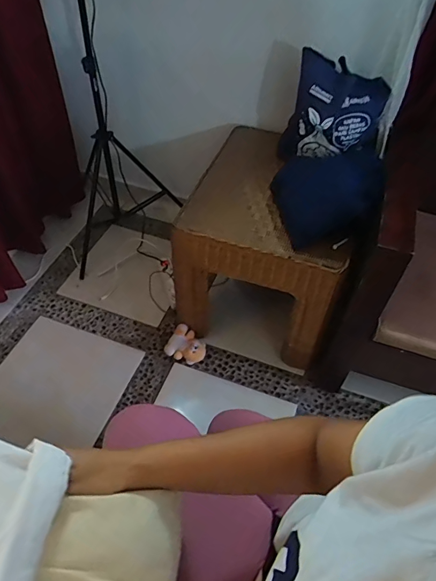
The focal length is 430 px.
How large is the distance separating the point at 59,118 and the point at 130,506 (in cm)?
146.7

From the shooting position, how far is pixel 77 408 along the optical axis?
4.005 ft

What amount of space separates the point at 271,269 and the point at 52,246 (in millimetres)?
942

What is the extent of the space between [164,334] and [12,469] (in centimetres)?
105.4

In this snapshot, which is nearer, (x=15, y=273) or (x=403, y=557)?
(x=403, y=557)

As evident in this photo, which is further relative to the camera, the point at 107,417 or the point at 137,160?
the point at 137,160

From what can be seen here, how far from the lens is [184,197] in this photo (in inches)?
64.69

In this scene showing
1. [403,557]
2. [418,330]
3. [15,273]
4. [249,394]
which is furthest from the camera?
[15,273]

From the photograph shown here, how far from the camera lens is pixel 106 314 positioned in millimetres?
1450

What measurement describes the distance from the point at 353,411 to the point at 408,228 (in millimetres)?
586

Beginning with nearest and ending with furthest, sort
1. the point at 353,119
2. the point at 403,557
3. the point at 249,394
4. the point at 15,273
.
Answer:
the point at 403,557 → the point at 353,119 → the point at 249,394 → the point at 15,273

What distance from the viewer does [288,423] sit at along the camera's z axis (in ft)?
1.481

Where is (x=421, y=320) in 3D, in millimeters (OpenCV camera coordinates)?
(535, 78, 1117)

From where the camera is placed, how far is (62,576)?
32.9 centimetres

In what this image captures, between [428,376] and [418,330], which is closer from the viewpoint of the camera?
[428,376]

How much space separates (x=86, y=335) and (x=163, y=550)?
1.071 metres

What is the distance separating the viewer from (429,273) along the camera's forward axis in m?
1.054

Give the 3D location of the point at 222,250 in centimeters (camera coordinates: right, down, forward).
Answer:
(1.1, -9.8, 104.5)

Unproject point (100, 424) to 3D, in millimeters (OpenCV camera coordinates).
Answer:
(-340, 388, 1231)

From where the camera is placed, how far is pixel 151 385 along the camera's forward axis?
1.284 meters

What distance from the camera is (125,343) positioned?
137.4cm

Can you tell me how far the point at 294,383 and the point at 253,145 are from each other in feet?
2.376

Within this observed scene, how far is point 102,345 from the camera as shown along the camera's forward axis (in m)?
1.362
